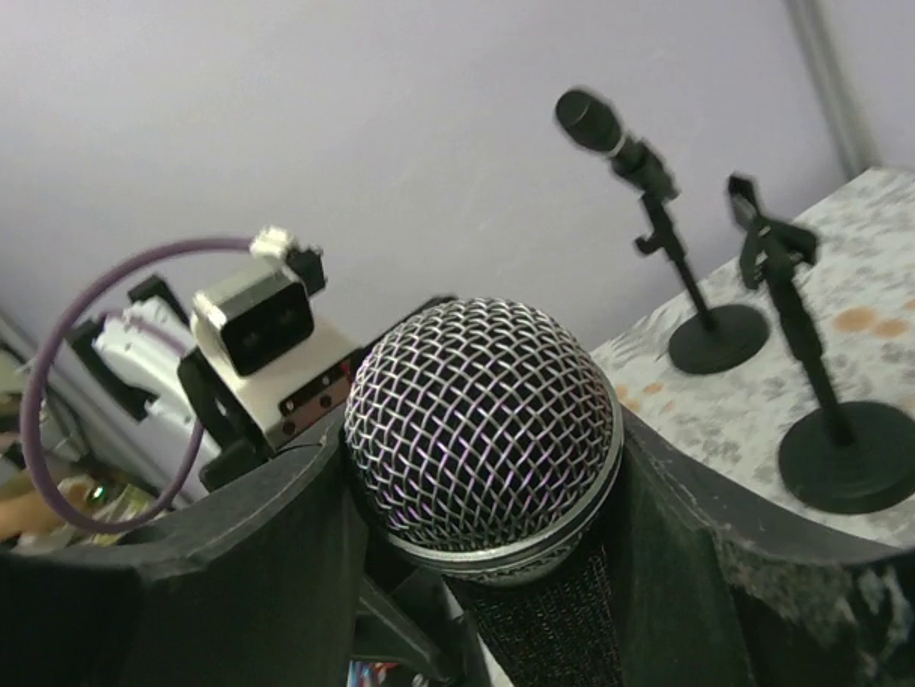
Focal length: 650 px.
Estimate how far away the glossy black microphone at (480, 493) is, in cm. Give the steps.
Physical size ≈ 4.3 cm
Opposite edges: (361, 493), (608, 493)
Size in the image = 608 - 361 = 247 px
Depth = focal length * physical size / size in the image = 650 * 4.3 / 247 = 11.3 cm
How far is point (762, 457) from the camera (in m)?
0.559
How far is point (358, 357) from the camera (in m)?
0.305
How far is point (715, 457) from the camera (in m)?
0.588
